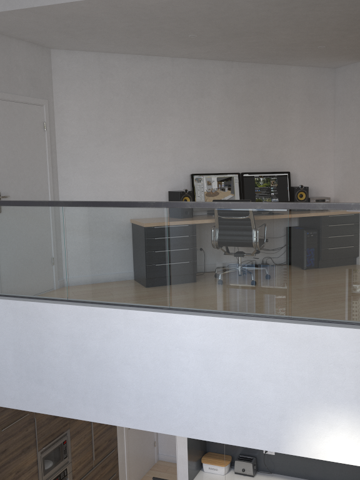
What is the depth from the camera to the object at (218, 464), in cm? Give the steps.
Opposite edges: (201, 460), (230, 465)
True size across the line of sight ~ 38.5 cm
Size in the image = sqrt((230 - 201)**2 + (465 - 460)**2) = 29 px
Focal length ~ 550 px
Distance = focal length * true size / size in the image = 550 * 38.5 / 29 = 730.2 cm
